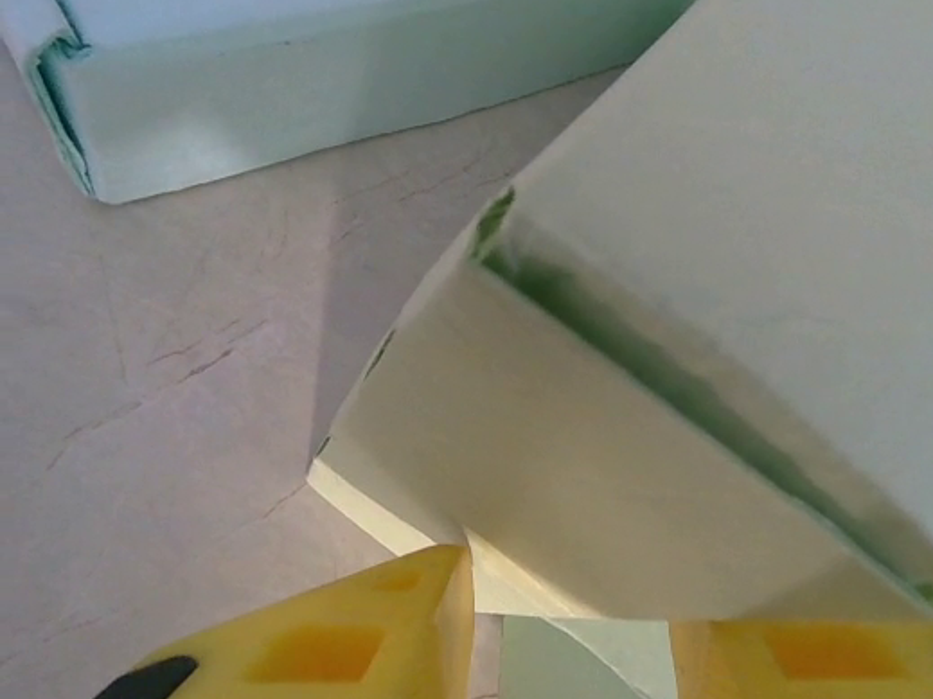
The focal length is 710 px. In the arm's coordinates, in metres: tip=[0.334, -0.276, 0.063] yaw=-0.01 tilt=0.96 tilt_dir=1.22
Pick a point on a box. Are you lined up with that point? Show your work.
Box: at (209, 33)
Spot straight below the gripper: (560, 587)
Gap right in the picture ≈ -0.057 m
Gap up in the picture ≈ 0.072 m
Picture right, in the arm's axes = (cos(yaw), sin(yaw)) = (cos(-0.01), sin(-0.01)) = (1.000, -0.010)
Picture up, in the arm's axes = (-sin(yaw), cos(yaw)) = (0.010, 1.000)
Move = gap right × picture right + gap up × picture up = -0.057 × (1.000, -0.010) + 0.072 × (0.010, 1.000) = (-0.056, 0.073) m
Goal = tip + move = (0.334, -0.276) + (-0.056, 0.073) = (0.278, -0.203) m
Distance to move = √((-0.056)² + 0.073²) = 0.092 m
Lined up (within 0.02 m)? 0.092 ≥ 0.02, so no
